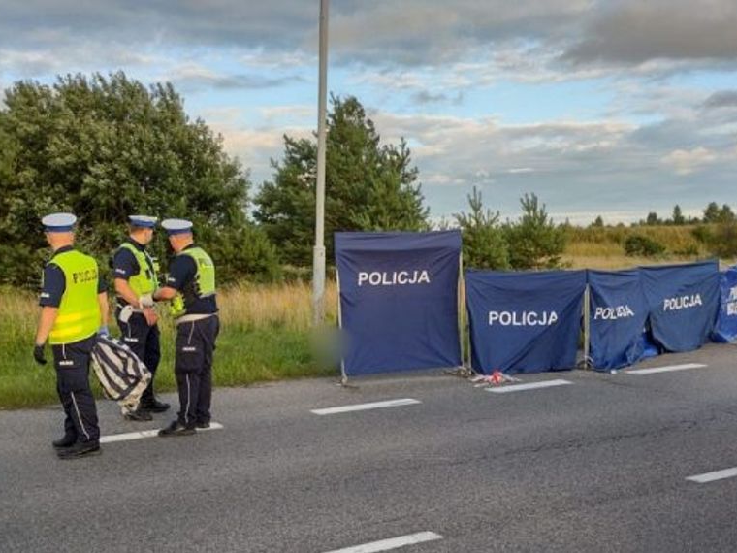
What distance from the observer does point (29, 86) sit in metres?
27.0

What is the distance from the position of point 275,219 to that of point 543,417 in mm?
24324

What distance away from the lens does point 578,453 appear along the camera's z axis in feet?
21.7

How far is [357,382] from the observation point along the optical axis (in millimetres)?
10032

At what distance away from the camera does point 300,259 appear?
101 ft

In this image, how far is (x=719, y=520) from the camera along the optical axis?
502cm

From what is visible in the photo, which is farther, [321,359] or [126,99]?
[126,99]

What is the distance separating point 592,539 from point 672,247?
52338 millimetres

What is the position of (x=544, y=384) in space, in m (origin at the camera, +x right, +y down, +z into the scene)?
(2.04, 1.25, 9.85)

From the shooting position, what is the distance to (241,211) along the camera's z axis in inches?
1075

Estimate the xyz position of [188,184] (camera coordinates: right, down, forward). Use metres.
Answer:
(-5.59, -2.85, 26.53)

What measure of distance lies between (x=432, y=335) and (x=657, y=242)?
153 feet

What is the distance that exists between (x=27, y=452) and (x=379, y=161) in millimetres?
24842

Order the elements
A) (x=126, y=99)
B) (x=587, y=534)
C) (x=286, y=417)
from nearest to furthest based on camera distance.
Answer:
(x=587, y=534), (x=286, y=417), (x=126, y=99)

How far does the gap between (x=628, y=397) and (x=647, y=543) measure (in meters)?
4.57

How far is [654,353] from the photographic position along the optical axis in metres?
12.2

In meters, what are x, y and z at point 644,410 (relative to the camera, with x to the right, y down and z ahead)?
(2.68, 1.30, 8.26)

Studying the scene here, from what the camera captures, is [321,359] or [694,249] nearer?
[321,359]

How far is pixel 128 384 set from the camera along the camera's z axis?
284 inches

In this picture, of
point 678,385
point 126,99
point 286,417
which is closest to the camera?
point 286,417

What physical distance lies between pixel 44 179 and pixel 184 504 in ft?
74.3

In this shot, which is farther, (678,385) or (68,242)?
(678,385)

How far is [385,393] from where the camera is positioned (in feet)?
30.7
